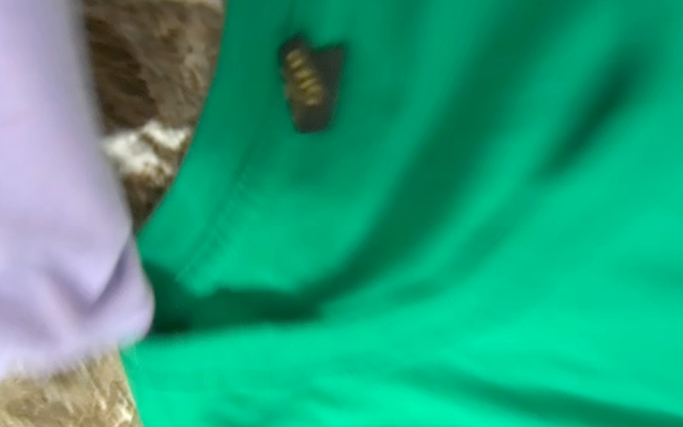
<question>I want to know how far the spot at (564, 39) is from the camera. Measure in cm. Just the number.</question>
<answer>10</answer>
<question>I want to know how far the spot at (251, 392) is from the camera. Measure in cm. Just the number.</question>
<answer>14</answer>
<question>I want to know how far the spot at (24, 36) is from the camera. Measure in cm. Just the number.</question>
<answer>6</answer>
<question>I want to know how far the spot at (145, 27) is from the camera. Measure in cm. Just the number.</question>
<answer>10</answer>
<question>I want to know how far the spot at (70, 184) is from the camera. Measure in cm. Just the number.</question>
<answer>8</answer>
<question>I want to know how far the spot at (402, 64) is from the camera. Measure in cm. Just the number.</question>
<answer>10</answer>
